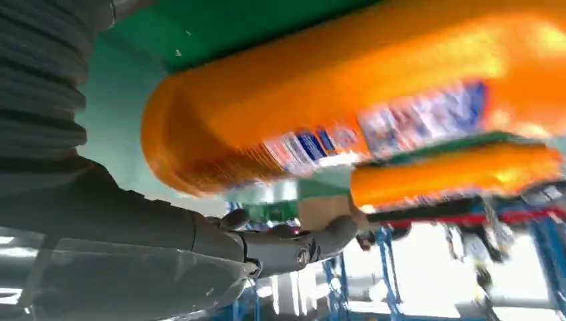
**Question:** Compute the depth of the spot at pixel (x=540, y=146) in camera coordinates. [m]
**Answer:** In camera coordinates, the spot at pixel (x=540, y=146) has a depth of 0.37 metres.

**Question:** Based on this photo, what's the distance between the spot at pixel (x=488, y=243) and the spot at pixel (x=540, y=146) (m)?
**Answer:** The spot at pixel (x=488, y=243) and the spot at pixel (x=540, y=146) sit about 3.24 metres from each other.

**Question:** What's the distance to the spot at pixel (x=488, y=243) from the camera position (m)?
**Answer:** The spot at pixel (x=488, y=243) appears at a camera distance of 2.95 metres.

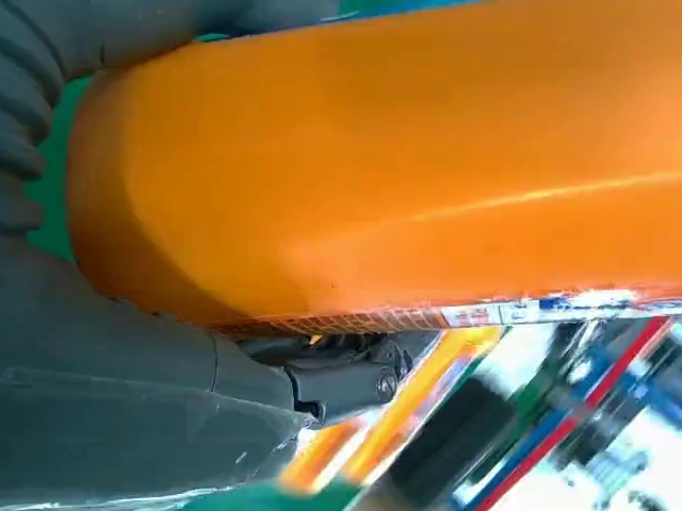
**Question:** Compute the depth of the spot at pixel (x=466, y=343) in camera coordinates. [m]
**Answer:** In camera coordinates, the spot at pixel (x=466, y=343) has a depth of 0.48 metres.

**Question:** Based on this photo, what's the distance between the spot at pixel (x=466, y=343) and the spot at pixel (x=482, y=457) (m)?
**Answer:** The spot at pixel (x=466, y=343) and the spot at pixel (x=482, y=457) sit about 0.38 metres from each other.

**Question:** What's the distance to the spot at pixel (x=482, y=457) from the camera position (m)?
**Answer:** The spot at pixel (x=482, y=457) appears at a camera distance of 0.75 metres.

